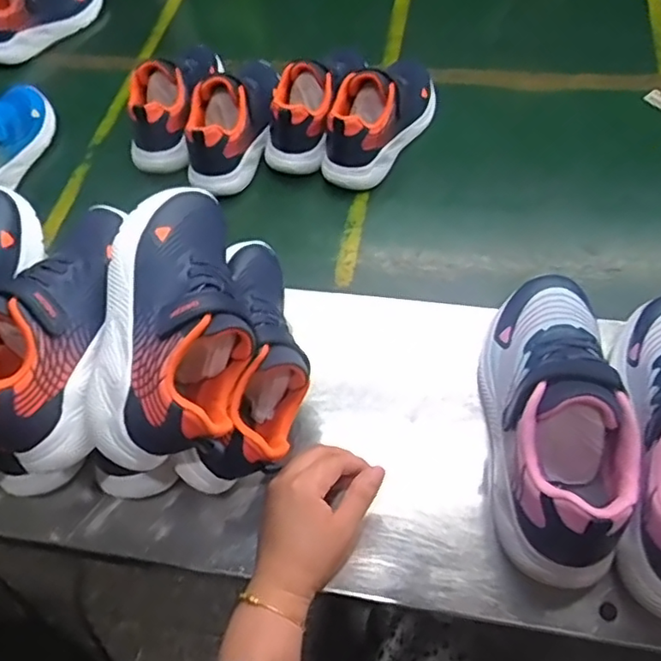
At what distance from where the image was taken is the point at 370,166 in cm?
65.9

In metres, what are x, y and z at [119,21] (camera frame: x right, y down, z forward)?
(-0.419, -0.612, 1.191)

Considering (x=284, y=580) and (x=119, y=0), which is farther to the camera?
(x=119, y=0)

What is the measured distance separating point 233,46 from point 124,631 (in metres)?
1.113

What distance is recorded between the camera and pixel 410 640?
0.569 metres

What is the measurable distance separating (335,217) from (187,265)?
0.930ft

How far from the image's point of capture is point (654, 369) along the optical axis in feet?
1.470

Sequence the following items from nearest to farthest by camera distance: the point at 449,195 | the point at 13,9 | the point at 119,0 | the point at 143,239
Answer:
1. the point at 143,239
2. the point at 449,195
3. the point at 13,9
4. the point at 119,0

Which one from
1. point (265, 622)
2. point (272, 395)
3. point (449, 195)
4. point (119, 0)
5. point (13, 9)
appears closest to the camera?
point (265, 622)

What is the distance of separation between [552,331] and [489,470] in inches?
4.75

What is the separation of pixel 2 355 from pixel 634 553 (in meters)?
0.459

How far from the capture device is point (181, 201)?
1.484ft

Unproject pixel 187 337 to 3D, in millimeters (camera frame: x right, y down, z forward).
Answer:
(-90, 5, 381)

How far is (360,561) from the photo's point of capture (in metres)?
0.446

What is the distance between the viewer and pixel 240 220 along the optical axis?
0.663 m

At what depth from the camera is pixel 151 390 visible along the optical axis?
0.375m

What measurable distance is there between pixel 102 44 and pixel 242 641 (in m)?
1.222

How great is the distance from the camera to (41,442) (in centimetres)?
38.8

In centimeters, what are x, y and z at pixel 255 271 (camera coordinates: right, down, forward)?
(-6.3, -4.9, 50.2)

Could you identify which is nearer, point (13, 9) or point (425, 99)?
point (425, 99)

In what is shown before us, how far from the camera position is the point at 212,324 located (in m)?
0.389

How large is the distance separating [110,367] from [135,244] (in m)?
0.090

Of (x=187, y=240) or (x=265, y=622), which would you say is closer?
(x=265, y=622)
